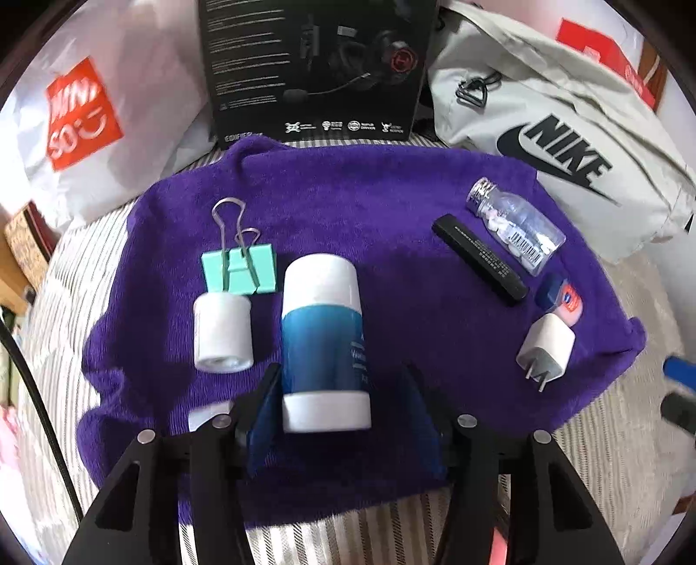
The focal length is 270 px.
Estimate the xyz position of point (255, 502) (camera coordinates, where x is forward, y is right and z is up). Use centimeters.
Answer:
(9.2, -4.1, -9.2)

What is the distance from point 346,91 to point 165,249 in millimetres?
213

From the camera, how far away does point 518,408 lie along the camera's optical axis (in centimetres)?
11.8

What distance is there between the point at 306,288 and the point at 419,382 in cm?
6.0

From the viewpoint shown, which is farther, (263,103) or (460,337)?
(263,103)

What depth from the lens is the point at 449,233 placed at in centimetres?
16.5

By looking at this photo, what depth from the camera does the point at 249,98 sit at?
187 millimetres

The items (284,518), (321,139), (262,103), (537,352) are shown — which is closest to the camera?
(284,518)

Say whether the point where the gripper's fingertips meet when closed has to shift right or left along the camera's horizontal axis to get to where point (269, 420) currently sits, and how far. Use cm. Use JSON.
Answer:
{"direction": "left", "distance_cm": 2.7}

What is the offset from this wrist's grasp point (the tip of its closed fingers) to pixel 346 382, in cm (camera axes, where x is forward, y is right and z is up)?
(-3.6, 0.1, 0.5)

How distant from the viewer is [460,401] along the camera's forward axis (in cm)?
12.3

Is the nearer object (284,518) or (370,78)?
(284,518)

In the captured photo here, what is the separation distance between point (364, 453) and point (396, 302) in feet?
0.271

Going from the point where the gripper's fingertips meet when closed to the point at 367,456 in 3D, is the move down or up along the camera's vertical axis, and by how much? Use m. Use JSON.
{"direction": "down", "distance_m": 0.037}

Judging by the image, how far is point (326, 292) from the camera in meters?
0.110

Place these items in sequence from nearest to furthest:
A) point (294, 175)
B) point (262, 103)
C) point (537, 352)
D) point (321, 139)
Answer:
point (537, 352)
point (294, 175)
point (262, 103)
point (321, 139)

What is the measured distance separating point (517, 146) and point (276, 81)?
238 mm

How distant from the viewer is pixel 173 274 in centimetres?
14.6

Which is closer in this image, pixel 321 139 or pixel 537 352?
pixel 537 352

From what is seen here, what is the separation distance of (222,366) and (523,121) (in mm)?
313

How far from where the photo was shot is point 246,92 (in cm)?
18.0

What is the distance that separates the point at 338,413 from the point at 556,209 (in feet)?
0.785

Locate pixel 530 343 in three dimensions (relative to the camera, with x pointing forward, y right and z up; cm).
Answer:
(12.5, 10.7, -2.4)

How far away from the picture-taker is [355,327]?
109 mm

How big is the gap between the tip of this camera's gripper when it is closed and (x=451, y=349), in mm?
60

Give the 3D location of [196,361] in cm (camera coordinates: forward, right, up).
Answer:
(10.3, -6.5, -2.7)

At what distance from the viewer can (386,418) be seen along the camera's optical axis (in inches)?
4.62
